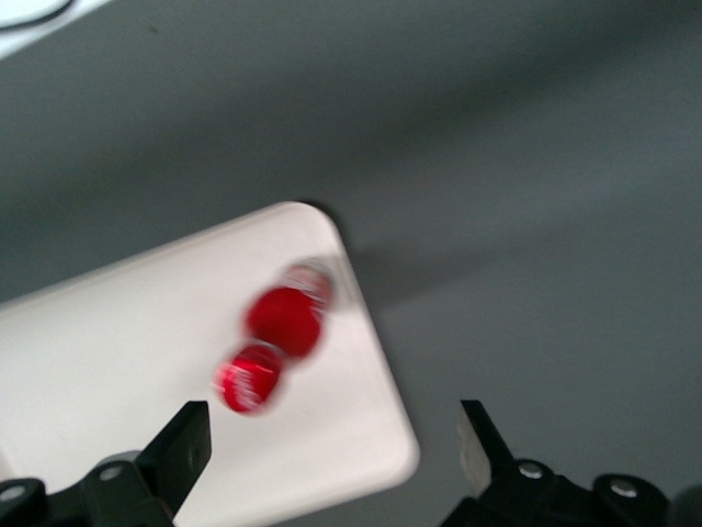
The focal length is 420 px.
Work out how far the spot at pixel (645, 38) is from the tray seen at (111, 363). Answer in inches. Return JSON.
Answer:
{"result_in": 20.3}
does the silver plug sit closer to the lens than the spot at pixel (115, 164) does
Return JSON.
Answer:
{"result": null}
Estimate how far the bottle seen at (272, 344) lies from the spot at pixel (366, 491) in the physical scene. Answer in inches. Return JSON.
Answer:
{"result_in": 9.7}
